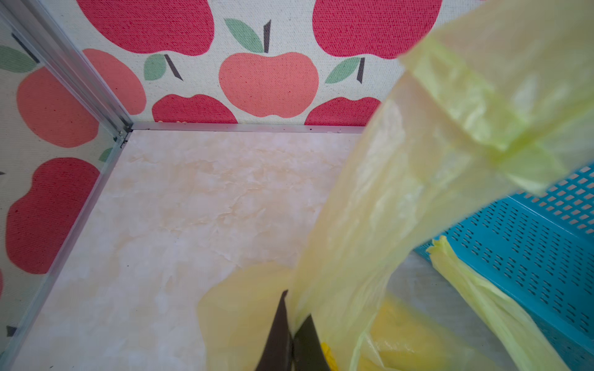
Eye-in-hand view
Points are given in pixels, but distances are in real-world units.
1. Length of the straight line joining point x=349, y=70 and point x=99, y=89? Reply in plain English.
I get 46.9 centimeters.
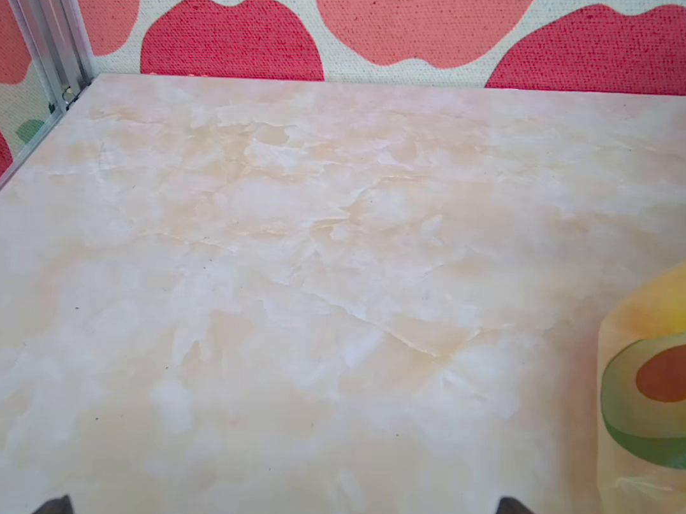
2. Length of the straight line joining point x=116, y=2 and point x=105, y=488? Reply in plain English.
I get 39.7 centimeters.
